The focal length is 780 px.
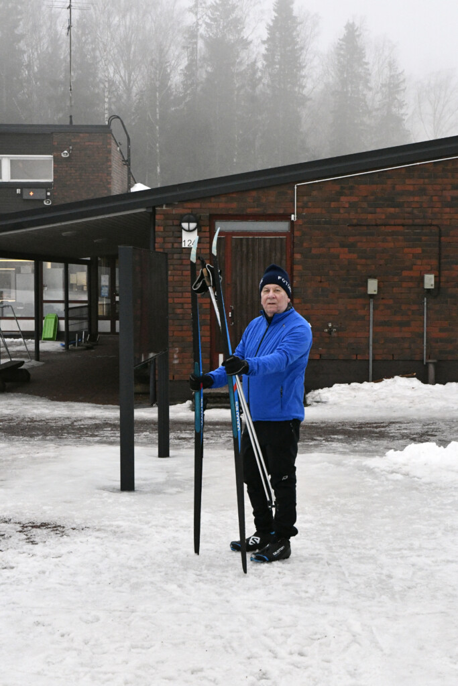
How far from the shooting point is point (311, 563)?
4.68 metres

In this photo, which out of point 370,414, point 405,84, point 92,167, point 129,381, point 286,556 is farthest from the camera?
point 405,84

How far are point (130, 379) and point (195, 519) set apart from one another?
1730 mm

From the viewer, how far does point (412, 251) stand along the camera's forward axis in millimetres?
12000

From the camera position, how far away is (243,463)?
4.68m

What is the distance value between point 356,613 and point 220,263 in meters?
8.57

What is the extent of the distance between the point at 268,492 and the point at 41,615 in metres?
1.55

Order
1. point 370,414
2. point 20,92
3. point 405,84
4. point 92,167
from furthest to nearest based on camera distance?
1. point 405,84
2. point 20,92
3. point 92,167
4. point 370,414

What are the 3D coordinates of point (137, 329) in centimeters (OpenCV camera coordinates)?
(-74, -11, 630)

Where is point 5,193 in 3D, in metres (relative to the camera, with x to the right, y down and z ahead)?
(-7.26, -4.83, 25.20)

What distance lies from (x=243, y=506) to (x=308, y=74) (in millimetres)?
66016

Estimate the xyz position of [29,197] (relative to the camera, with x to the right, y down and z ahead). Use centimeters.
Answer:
(-647, -470, 2519)

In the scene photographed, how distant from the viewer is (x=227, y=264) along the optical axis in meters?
12.0

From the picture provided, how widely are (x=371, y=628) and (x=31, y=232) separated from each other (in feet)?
33.0

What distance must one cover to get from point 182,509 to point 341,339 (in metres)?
6.73

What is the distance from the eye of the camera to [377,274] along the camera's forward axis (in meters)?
12.0

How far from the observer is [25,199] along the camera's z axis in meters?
25.3

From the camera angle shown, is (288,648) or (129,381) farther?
(129,381)

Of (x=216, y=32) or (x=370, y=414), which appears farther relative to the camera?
(x=216, y=32)

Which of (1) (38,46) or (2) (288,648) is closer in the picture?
(2) (288,648)

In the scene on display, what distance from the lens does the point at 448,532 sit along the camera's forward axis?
17.3ft

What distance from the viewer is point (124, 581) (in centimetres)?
435

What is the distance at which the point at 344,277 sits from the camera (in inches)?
474
